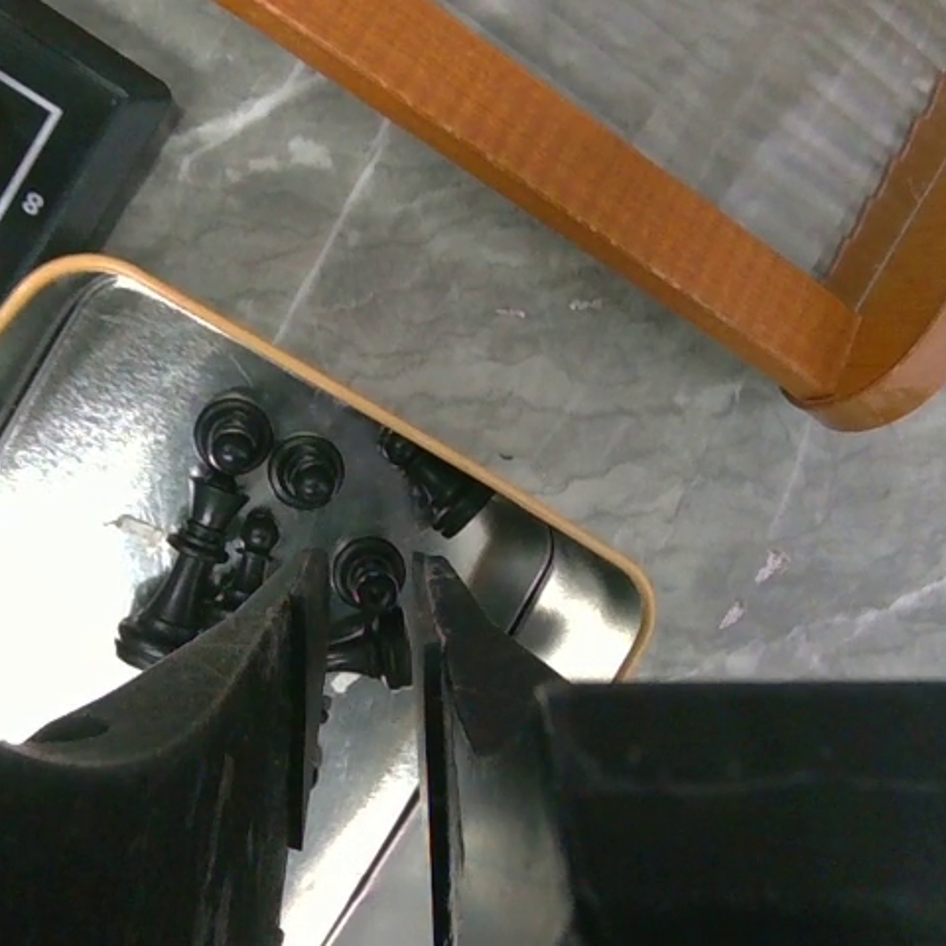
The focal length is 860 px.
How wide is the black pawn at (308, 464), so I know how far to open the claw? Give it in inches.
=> That'd be about 0.6 inches.
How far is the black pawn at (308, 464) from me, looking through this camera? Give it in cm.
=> Estimated at 16.5 centimeters.
